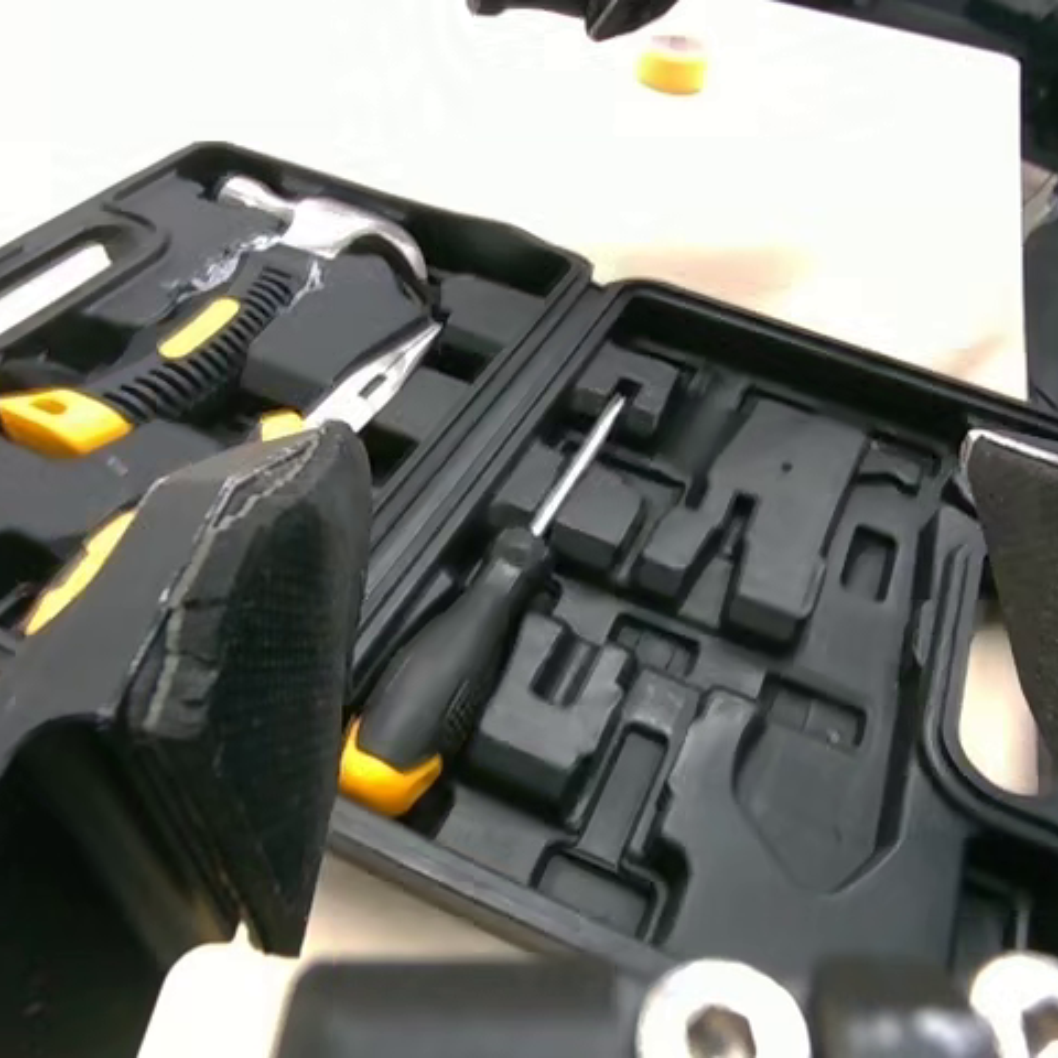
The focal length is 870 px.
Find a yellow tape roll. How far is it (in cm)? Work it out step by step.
Position in the image: (668, 62)
Opposite edges: (638, 65), (708, 65)
Size in pixels = 708 − 638 = 70 px
True size ≈ 4.6 cm
Distance = focal length × true size ÷ size in pixels = 870 × 4.6 ÷ 70 = 57.2 cm
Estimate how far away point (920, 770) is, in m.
0.210
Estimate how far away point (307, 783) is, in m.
0.075
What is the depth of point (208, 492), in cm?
6.9
